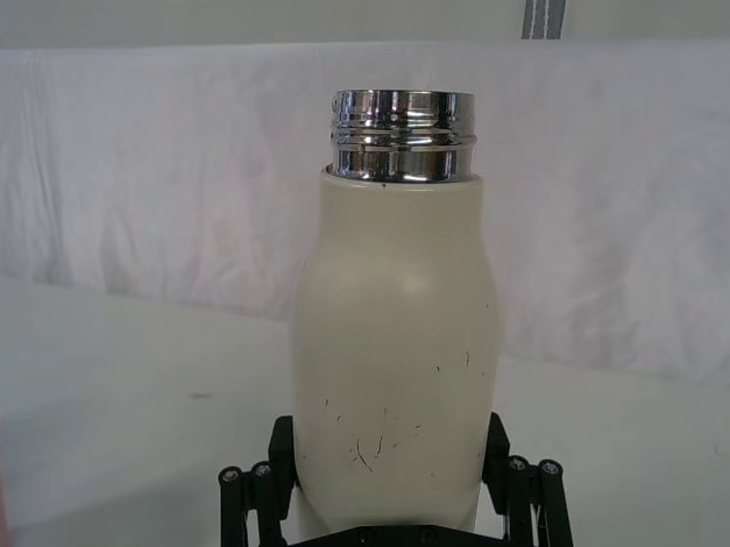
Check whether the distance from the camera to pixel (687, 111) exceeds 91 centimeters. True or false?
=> false
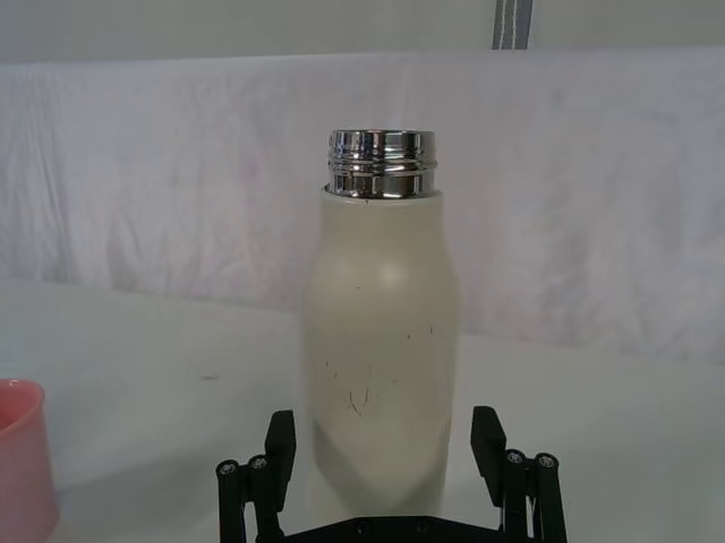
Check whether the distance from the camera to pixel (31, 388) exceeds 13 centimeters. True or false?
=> true
